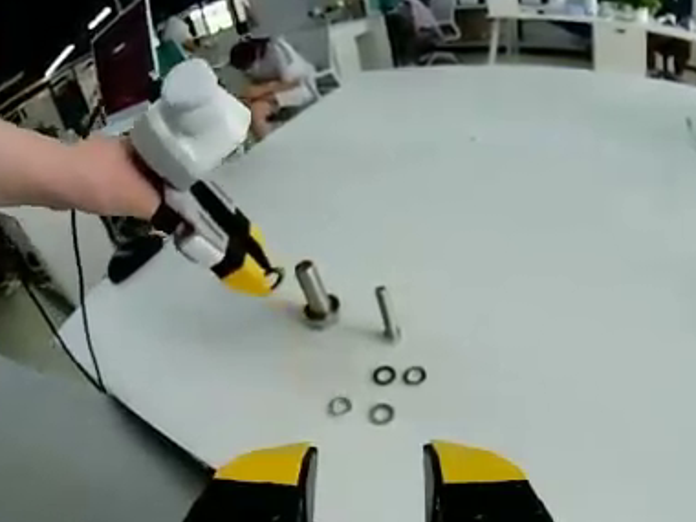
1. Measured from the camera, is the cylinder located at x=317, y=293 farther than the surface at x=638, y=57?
No.
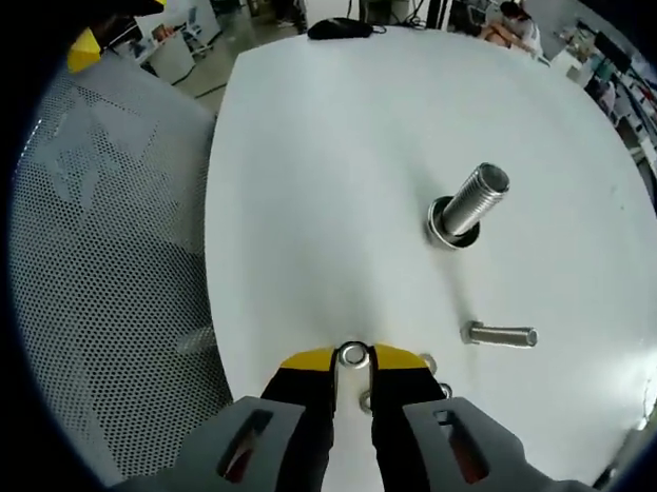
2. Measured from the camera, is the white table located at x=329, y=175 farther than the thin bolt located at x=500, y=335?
Yes.
